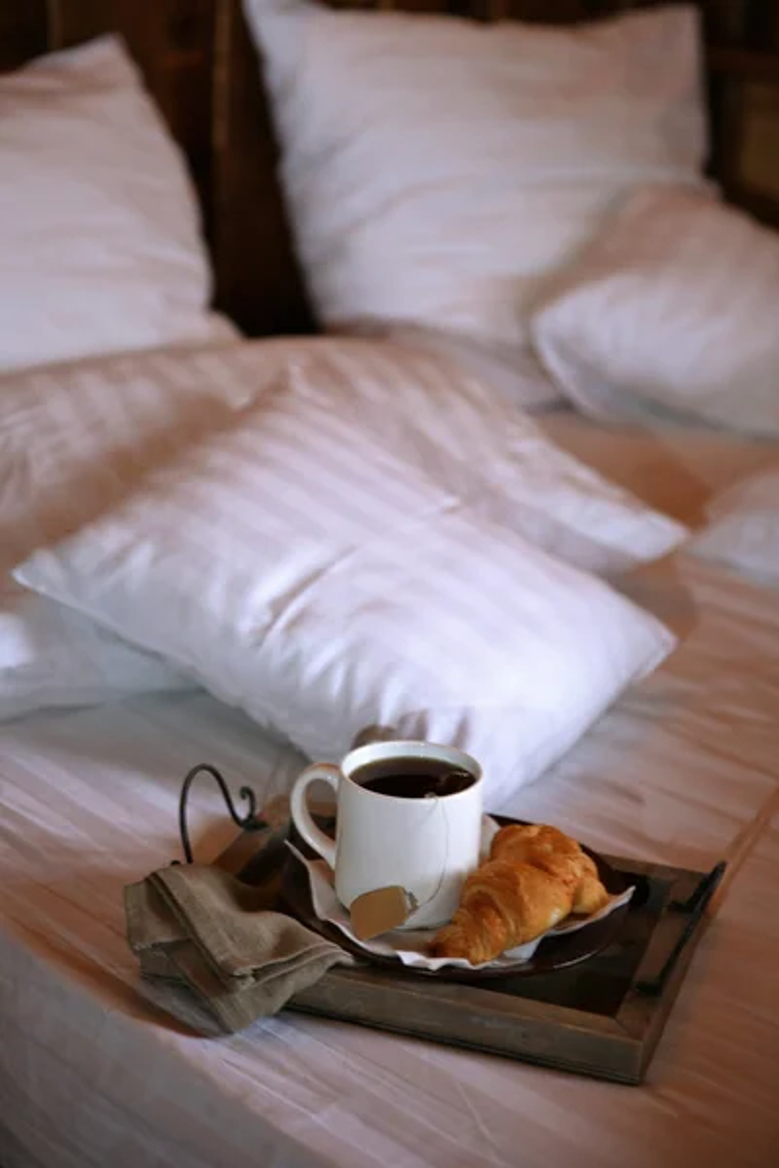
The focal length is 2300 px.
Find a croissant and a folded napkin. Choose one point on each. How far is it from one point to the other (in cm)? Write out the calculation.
Croissant: at (520, 894), depth ~ 148.2 cm
Folded napkin: at (221, 945), depth ~ 147.5 cm
Difference in the image plane ~ 19.5 cm
Depth difference = 148.2 - 147.5 = 0.7 cm
Total distance = sqrt(difference in the image plane**2 + depth difference**2) = sqrt(19.5**2 + 0.7**2) = 19.5 cm
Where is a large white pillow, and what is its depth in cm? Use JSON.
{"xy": [349, 592], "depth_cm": 179.6}
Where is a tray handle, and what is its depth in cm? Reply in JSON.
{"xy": [688, 931], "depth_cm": 153.9}
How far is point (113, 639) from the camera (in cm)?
187.8
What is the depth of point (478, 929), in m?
1.474
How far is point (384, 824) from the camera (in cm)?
148.3
